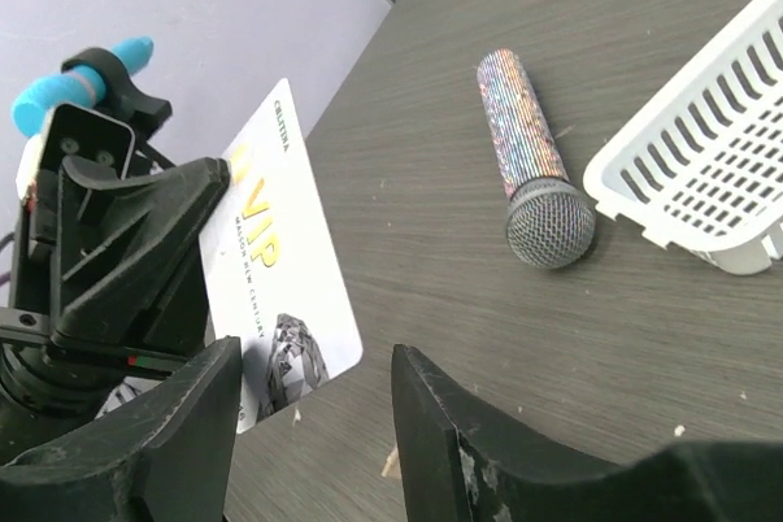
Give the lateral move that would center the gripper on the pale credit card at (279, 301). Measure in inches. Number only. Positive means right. -0.3
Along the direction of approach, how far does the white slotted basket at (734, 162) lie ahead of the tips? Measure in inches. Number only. 6.3
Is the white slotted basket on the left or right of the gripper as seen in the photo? right
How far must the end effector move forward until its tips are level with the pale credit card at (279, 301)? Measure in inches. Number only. 0.2
